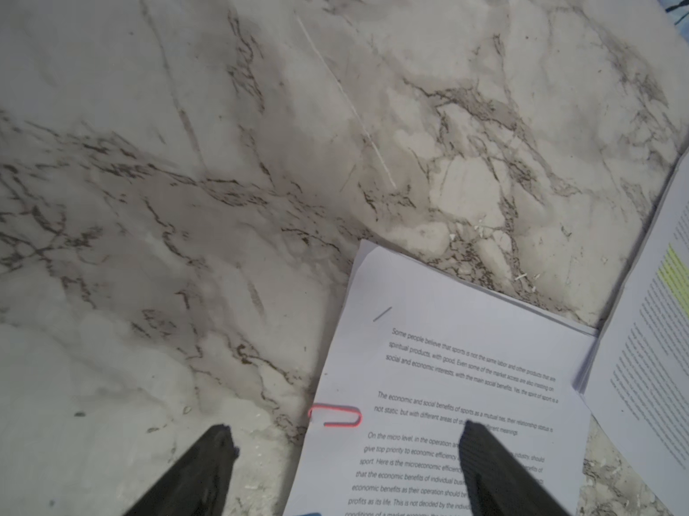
Input: The pink paperclip at (x=327, y=406), left or right of the fingertips, and how much? Report lengths in inches.
Output: 0.2 inches to the left.
Input: To get my fingers lined up with the page at (x=439, y=357), which way and how far do I move sideways?
a: 2.3 inches to the left b: 2.3 inches to the right
Output: b
Input: How much more forward travel do the fingers need to be level with the pink paperclip at (x=327, y=406)?
a: 1.5 inches b: 0.8 inches
Output: a
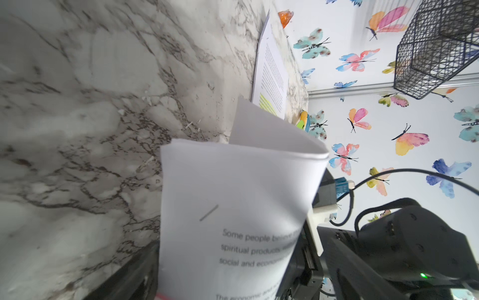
Input: The page at (x=270, y=83), left or right of the fingertips, and how much?
a: 2.4 inches to the right b: 2.4 inches to the left
Output: a
Input: How much more forward travel do the fingers need to be level with the page at (x=270, y=83)?
a: 12.5 inches b: 3.0 inches c: 6.1 inches d: 25.7 inches
Output: a
